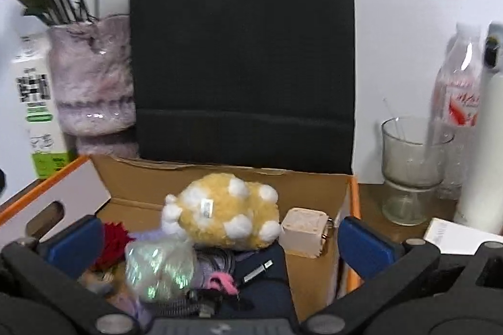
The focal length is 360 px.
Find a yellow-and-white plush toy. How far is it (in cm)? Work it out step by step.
Location: (220, 211)
Edge pixels: (218, 246), (226, 173)
Apparent span = sqrt((226 - 218)**2 + (246 - 173)**2) = 73 px
Actual span ~ 5.4 cm
Depth = focal length * actual span / apparent span = 360 * 5.4 / 73 = 26.6 cm
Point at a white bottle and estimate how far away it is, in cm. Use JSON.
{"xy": [456, 88], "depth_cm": 35.8}
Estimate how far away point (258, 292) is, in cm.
25.9
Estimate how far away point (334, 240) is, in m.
0.350
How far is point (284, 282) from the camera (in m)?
0.277
